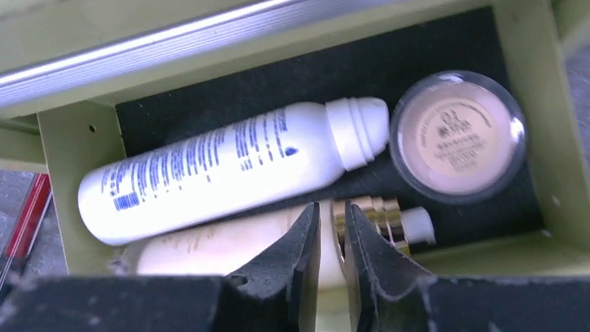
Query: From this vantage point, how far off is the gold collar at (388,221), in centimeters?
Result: Approximately 16.9 cm
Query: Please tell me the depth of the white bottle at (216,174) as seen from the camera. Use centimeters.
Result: Approximately 16.9 cm
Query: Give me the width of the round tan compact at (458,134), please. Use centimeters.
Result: Approximately 6.2 cm
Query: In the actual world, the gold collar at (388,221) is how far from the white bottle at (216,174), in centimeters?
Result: Approximately 8.2 cm
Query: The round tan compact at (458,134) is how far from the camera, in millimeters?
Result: Approximately 172 mm
